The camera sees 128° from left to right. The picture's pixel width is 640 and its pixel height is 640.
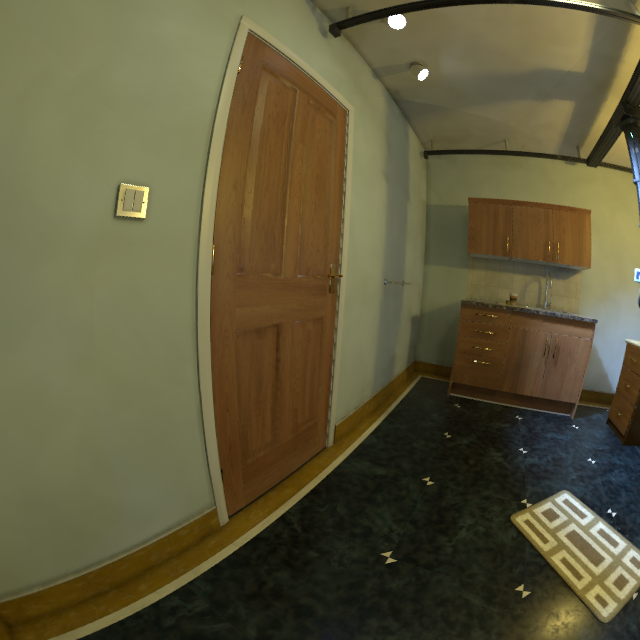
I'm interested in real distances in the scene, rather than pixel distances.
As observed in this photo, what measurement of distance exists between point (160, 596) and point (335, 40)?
2691mm

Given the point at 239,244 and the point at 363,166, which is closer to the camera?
the point at 239,244

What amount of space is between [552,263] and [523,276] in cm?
38.0

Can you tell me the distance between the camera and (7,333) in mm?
350

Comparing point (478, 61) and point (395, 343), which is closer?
point (478, 61)

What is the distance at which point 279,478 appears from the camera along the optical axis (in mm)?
1273

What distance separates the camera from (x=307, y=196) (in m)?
1.182

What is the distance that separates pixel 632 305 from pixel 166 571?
160.64 inches

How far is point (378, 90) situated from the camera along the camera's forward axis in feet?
5.356

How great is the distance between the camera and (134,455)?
25.38 inches

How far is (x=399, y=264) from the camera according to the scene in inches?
90.12

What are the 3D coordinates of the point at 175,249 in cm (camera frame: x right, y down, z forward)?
(-39.9, -19.5, 71.0)

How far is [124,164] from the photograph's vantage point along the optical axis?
0.526 m

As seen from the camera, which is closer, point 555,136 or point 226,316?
point 226,316

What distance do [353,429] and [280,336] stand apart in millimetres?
1063

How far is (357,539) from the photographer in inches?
36.53

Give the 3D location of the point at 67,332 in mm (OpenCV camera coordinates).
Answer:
(-581, 29, 482)

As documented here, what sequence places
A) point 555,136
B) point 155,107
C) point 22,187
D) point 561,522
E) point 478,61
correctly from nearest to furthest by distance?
point 22,187
point 155,107
point 561,522
point 478,61
point 555,136

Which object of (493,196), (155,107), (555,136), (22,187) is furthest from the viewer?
(493,196)

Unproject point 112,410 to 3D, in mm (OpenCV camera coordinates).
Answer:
(-544, 237, 592)

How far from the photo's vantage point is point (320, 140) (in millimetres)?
1189

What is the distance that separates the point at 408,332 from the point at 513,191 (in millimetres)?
1939

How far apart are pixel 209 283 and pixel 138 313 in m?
0.242
